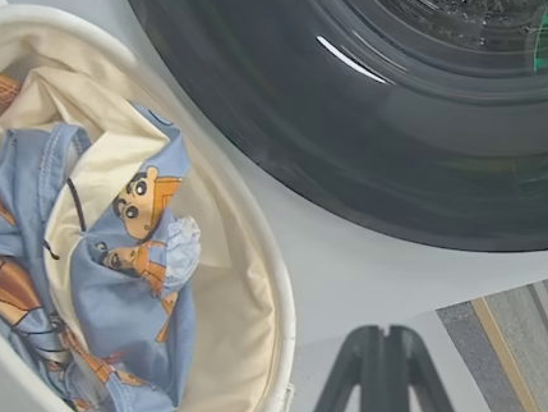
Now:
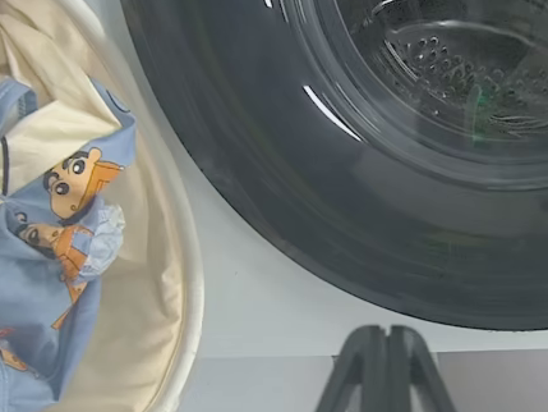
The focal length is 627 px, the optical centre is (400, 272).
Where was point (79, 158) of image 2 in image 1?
[139, 179]
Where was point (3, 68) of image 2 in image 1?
[55, 116]
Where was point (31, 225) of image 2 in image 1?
[110, 251]
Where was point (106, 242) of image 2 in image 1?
[184, 252]
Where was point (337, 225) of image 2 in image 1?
[398, 181]
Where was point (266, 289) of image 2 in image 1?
[351, 263]
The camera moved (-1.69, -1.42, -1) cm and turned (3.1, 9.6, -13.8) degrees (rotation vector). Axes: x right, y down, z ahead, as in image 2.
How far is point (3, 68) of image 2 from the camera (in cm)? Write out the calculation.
Match in image 1: (55, 116)
Lens distortion: too large to triangulate
Depth by eye ≈ 38.2 cm
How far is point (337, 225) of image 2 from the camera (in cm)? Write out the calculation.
Match in image 1: (398, 181)
Lens distortion: small
Without the rotation = (398, 181) rotated by (-3.1, -9.6, 13.8) degrees = (311, 204)
Shift in x = 311 - 337 = -26 px
Pixels from centre = 311 - 400 = -89 px
Depth = (focal length · move right - pixels from centre · move ahead) / shift = (627 · (-1.69) - (-89) · (-1)) / (-26) = (-1059.63 - 89) / (-26) = -1148.63 / (-26) = 44.2 cm
